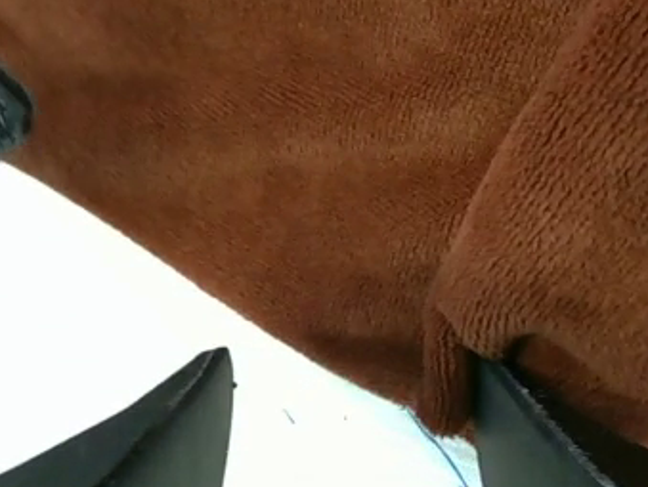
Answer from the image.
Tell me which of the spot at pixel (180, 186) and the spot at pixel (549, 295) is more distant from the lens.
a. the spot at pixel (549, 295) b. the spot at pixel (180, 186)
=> b. the spot at pixel (180, 186)
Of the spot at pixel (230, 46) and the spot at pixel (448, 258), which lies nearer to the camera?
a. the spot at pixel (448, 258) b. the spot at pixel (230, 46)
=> a. the spot at pixel (448, 258)
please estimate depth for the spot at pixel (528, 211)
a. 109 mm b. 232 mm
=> a. 109 mm
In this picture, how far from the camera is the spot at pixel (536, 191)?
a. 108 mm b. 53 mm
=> a. 108 mm
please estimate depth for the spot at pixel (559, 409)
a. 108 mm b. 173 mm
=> a. 108 mm
